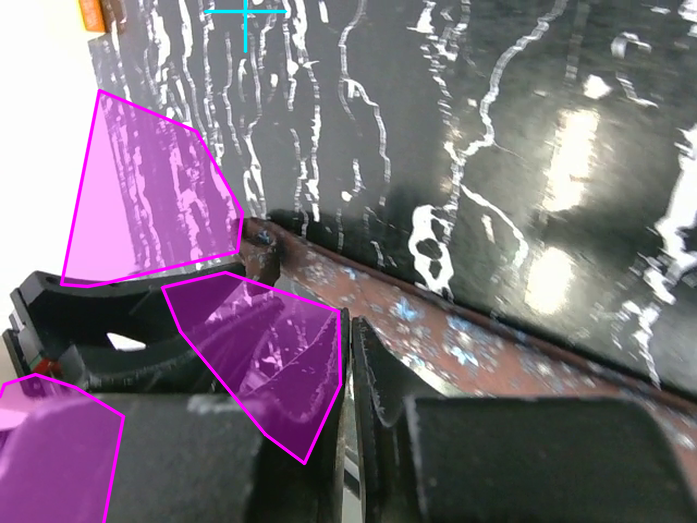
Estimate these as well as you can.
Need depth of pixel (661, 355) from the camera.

146 mm.

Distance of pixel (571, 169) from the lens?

151 mm.

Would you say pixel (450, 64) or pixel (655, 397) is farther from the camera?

Pixel (450, 64).

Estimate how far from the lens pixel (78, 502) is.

30 mm.

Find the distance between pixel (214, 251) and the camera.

410 mm.

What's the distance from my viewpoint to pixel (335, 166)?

245 mm.

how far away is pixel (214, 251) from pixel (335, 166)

211 mm.

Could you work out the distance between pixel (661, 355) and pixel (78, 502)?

173 mm.

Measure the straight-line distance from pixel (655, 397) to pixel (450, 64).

145 mm.

